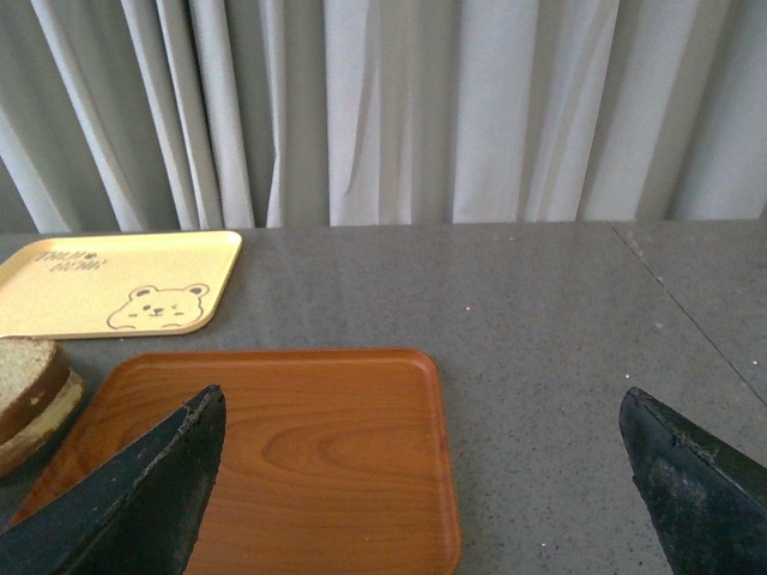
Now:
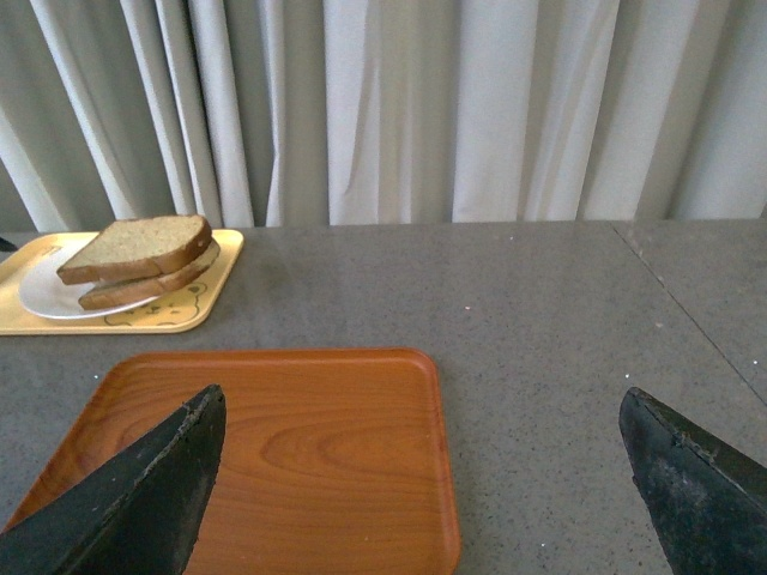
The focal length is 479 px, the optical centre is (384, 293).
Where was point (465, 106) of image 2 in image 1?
[465, 107]
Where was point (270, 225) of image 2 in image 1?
[270, 226]
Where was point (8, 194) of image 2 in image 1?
[9, 195]
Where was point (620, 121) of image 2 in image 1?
[619, 122]
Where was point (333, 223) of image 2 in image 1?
[334, 224]
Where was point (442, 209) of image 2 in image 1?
[443, 209]
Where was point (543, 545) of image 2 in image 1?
[544, 545]
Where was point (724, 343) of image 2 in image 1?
[723, 343]
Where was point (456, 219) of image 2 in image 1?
[456, 220]
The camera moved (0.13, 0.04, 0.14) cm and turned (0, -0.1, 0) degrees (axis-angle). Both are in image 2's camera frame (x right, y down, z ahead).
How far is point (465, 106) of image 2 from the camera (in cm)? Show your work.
Same point in image 1: (465, 107)
Lens distortion: small
Corrected for the turn = (465, 107) rotated by (0, 0.1, 0) degrees = (466, 107)
Disparity in x = 466 - 465 = 1 px, too small to triangulate
Depth by eye ≈ 61.9 cm
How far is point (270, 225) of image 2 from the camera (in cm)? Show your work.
Same point in image 1: (270, 226)
Lens distortion: small
Corrected for the turn = (270, 226) rotated by (0, 0.1, 0) degrees = (271, 226)
Disparity in x = 271 - 270 = 1 px, too small to triangulate
Depth by eye ≈ 71.5 cm
